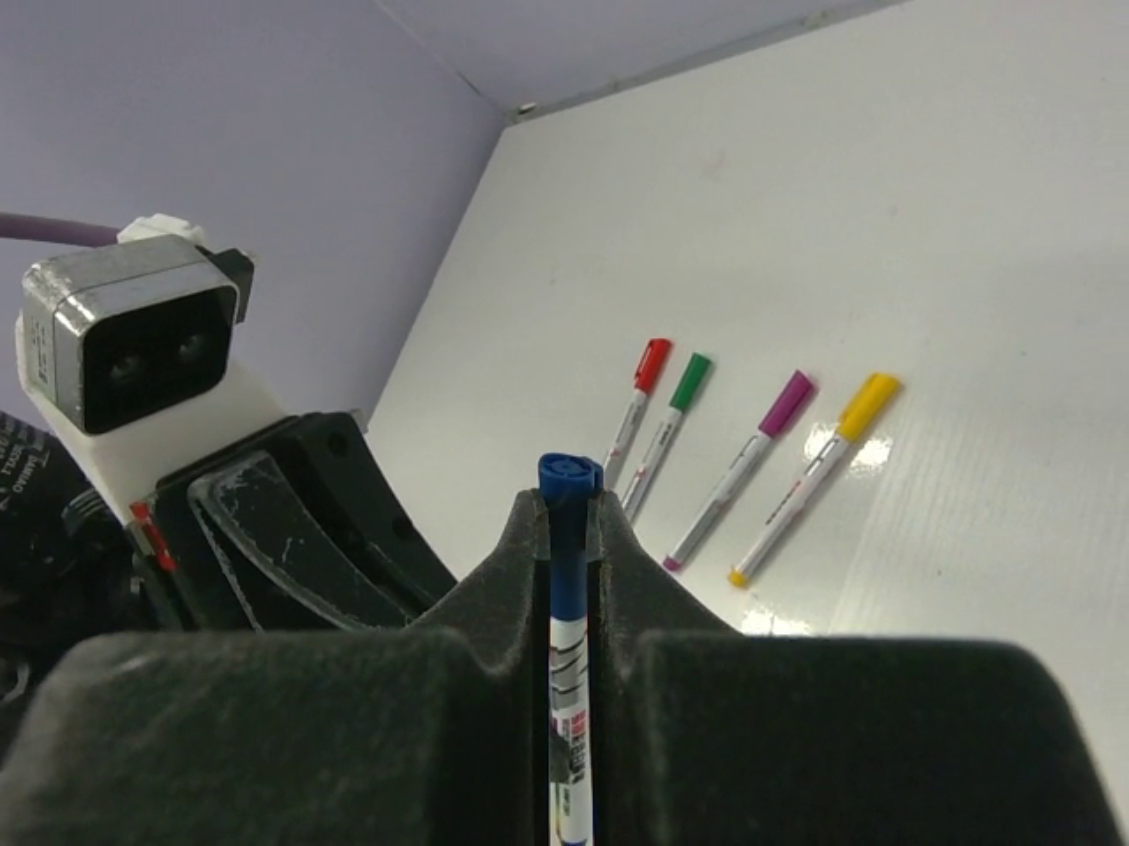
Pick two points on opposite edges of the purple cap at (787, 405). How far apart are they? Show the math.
Real size ≈ 4.0 cm
Opposite edges: (768, 436), (807, 377)
Size in the image = √((807 - 768)² + (436 - 377)²) = 71 px
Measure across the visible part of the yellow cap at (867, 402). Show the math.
Real size ≈ 4.0 cm
Opposite edges: (842, 435), (889, 375)
Size in the image = √((889 - 842)² + (435 - 375)²) = 76 px
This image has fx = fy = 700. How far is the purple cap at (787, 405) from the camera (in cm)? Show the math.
Distance = focal length · real size / size in the image = 700 · 4.0 / 71 = 39.4 cm
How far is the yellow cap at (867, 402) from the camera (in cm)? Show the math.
Distance = focal length · real size / size in the image = 700 · 4.0 / 76 = 36.8 cm
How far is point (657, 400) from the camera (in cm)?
48.7
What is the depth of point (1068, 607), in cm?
28.0
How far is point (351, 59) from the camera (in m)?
0.748
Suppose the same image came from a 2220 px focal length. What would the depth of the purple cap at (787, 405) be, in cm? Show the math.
Distance = focal length · real size / size in the image = 2220 · 4.0 / 71 = 125.1 cm
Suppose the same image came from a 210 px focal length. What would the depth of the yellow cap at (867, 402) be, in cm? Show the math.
Distance = focal length · real size / size in the image = 210 · 4.0 / 76 = 11.1 cm
